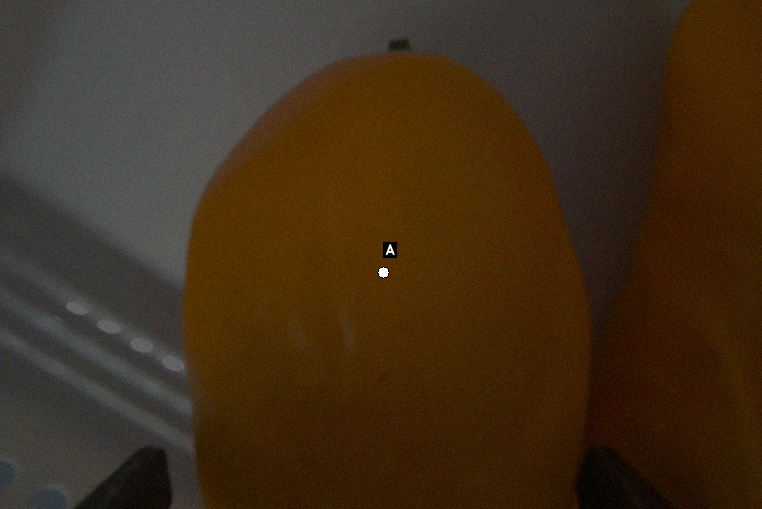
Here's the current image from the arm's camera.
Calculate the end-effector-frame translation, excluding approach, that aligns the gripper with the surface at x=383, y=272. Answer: right by 0.002 meters; up by 0.048 meters
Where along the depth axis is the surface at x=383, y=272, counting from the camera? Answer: 0.071 meters
